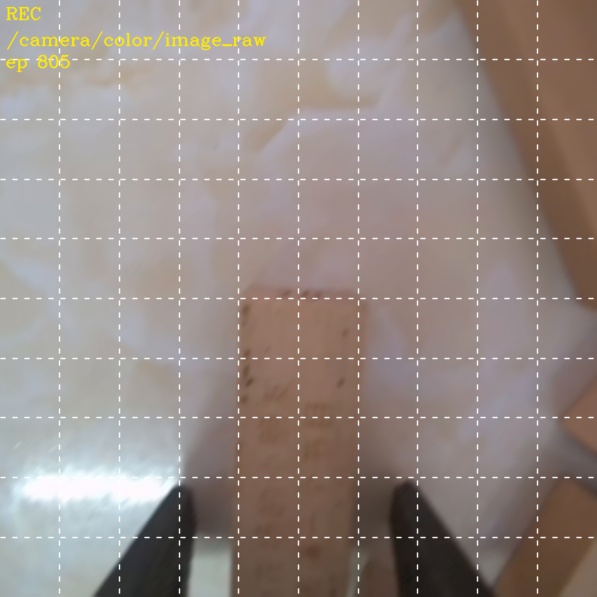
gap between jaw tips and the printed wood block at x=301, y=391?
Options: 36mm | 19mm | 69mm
36mm
